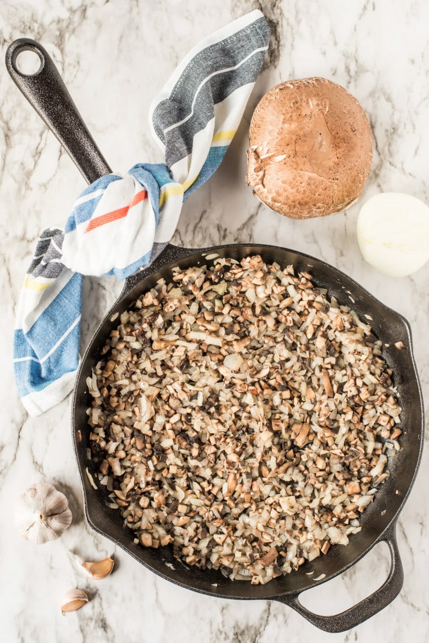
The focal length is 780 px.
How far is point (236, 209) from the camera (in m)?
0.726
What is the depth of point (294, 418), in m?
0.685
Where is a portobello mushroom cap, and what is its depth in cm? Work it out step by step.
Position in the image: (309, 148)
Edges: (302, 218), (315, 78)
Size in the image = sqrt((315 - 302)^2 + (218 - 78)^2) = 141 px
True size: about 11.7 cm
Distance = focal length * true size / size in the image = 780 * 11.7 / 141 = 64.7 cm
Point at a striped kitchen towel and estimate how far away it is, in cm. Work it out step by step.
Position in the image: (133, 207)
Edges: (17, 384), (261, 14)
Size in the image = sqrt((261 - 17)^2 + (384 - 14)^2) = 443 px
True size: about 38.8 cm
Distance = focal length * true size / size in the image = 780 * 38.8 / 443 = 68.3 cm
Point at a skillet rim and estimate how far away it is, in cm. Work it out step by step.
Position in the image: (166, 263)
Edges: (174, 246), (310, 587)
Size in the image = sqrt((310 - 174)^2 + (587 - 246)^2) = 367 px
True size: about 31.5 cm
Distance = focal length * true size / size in the image = 780 * 31.5 / 367 = 66.9 cm
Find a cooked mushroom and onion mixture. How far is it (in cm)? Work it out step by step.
Position in the image: (241, 416)
Edges: (187, 270), (295, 568)
Size in the image = sqrt((295 - 187)^2 + (568 - 270)^2) = 317 px
True size: about 27.8 cm
Distance = focal length * true size / size in the image = 780 * 27.8 / 317 = 68.4 cm
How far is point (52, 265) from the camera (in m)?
0.680
